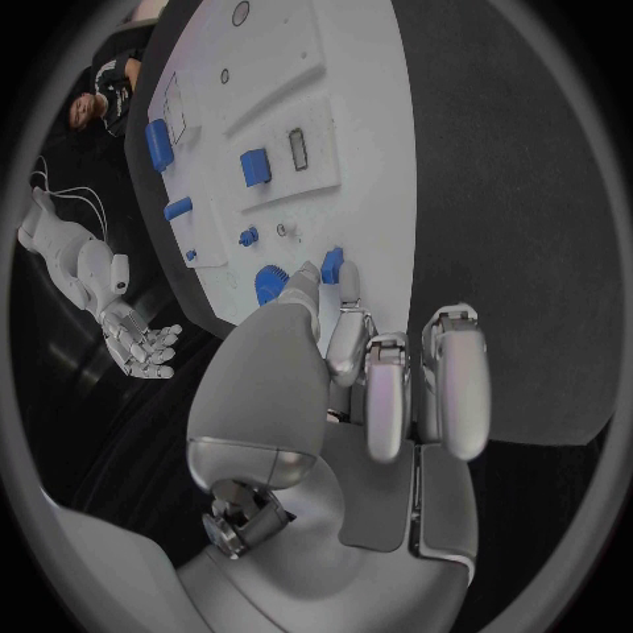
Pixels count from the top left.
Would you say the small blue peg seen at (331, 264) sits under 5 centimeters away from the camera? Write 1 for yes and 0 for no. 0
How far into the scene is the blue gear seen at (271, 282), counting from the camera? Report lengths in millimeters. The depth is 189 millimeters.
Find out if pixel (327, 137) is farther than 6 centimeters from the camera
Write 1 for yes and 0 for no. 1
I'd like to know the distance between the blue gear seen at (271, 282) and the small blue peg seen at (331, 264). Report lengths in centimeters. Around 8.7 centimeters, point to point.
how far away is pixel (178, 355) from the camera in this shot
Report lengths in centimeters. Around 90.0 centimeters.
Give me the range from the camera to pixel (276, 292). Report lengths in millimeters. I'd estimate 187 millimeters.
